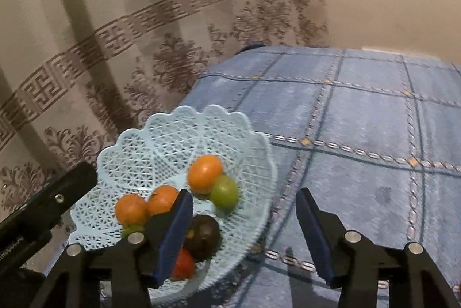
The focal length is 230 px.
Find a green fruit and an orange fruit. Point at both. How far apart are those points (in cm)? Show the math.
Green fruit: pixel (225, 194), depth ~ 19.8 cm
Orange fruit: pixel (206, 169), depth ~ 21.7 cm
Gap across the image ~ 2.8 cm
Depth gap = 21.7 - 19.8 = 1.9 cm
Distance = sqrt(gap across the image**2 + depth gap**2) = sqrt(2.8**2 + 1.9**2) = 3.4 cm
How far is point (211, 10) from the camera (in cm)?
49.2
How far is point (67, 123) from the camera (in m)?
0.222
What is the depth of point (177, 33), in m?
0.394
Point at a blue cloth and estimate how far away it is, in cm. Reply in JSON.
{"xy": [415, 149], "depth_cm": 19.7}
